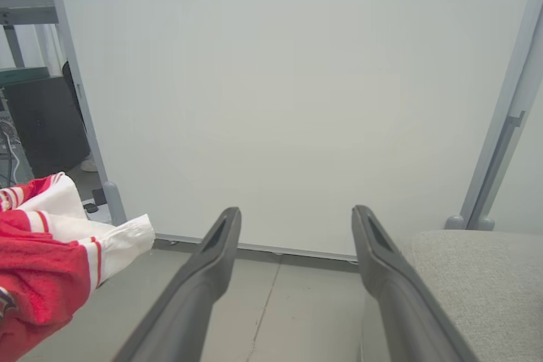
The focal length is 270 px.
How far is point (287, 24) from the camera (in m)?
0.548
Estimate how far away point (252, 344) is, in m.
0.578
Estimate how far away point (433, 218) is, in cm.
68.7
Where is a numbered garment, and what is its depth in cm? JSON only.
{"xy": [26, 256], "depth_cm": 18.3}
